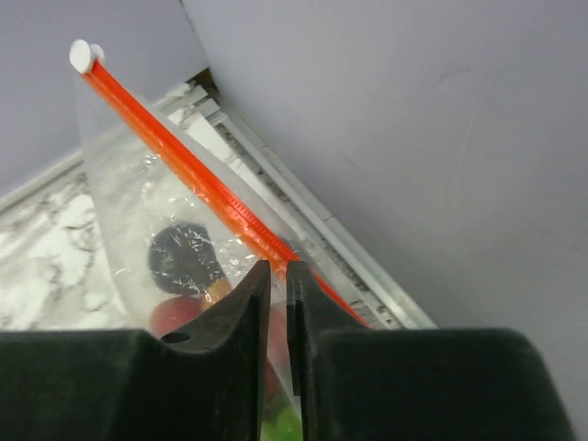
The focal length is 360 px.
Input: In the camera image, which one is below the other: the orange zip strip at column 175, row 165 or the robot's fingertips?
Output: the robot's fingertips
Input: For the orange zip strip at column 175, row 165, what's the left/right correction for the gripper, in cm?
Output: 4.5 left
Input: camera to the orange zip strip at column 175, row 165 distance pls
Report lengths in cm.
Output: 15.7
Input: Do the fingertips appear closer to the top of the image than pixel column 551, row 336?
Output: yes
